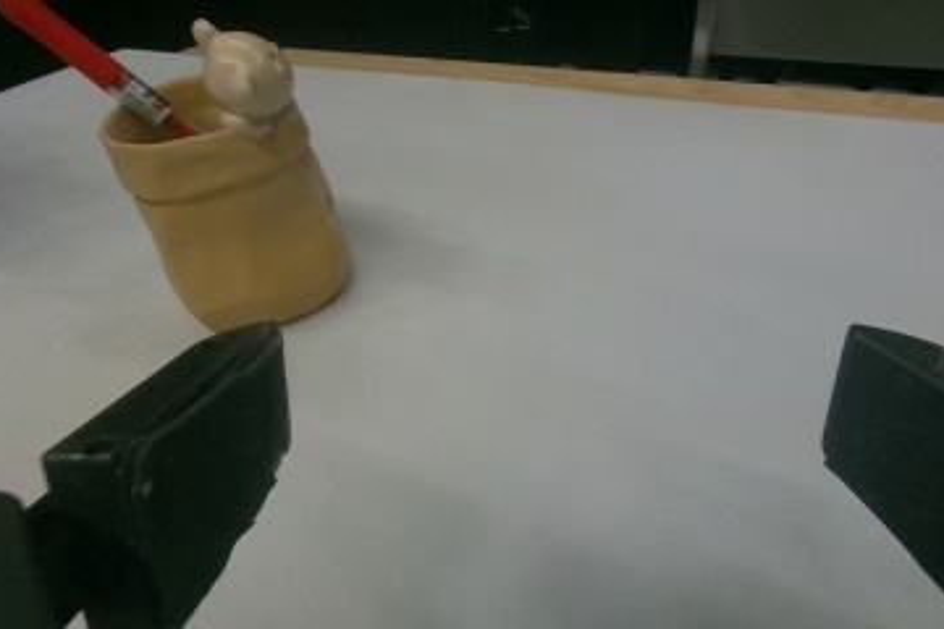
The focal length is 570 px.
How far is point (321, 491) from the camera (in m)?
0.169
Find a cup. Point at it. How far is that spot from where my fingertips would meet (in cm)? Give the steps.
Where the fingertips would meet: pixel (542, 347), depth ≈ 11.2 cm
Cup: pixel (229, 190), depth ≈ 19.1 cm
Forward = object depth − fingertip depth = 19.1 − 11.2 = 7.9 cm
Right of the fingertips ≈ -9.9 cm
Down from the fingertips ≈ -4.8 cm
Straight-line distance = √(forward² + right² + down²) = √(7.9² + (-9.9)² + (-4.8)²) = 13.5 cm
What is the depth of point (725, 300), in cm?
21.8
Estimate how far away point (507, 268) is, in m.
0.245
